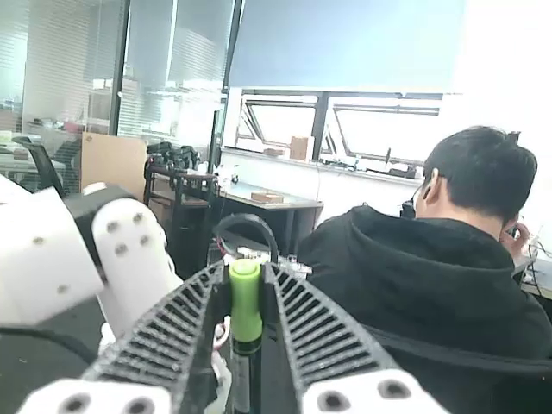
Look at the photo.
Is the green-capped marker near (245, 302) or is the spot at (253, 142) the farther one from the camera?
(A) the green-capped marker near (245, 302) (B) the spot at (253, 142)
B
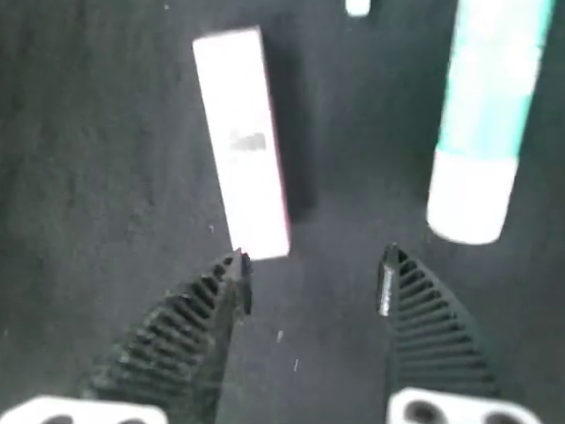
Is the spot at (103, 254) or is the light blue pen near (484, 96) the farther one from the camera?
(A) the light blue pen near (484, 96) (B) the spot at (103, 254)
B
